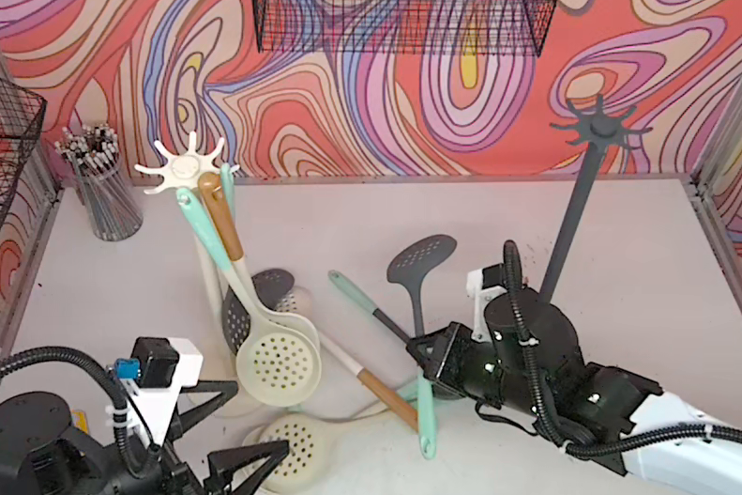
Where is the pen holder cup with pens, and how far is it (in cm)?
(89, 153), 101.2 cm
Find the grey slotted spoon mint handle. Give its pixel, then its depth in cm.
(348, 287), 107.5 cm
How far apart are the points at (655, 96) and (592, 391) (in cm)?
70.7
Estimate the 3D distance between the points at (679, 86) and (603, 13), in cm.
20.4
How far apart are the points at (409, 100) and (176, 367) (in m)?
0.744
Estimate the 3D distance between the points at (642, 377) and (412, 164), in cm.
71.6
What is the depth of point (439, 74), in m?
1.112
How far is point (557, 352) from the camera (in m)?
0.607
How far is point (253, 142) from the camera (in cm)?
120.1
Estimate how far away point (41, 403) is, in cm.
48.7
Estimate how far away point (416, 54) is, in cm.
109.1
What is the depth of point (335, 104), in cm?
115.1
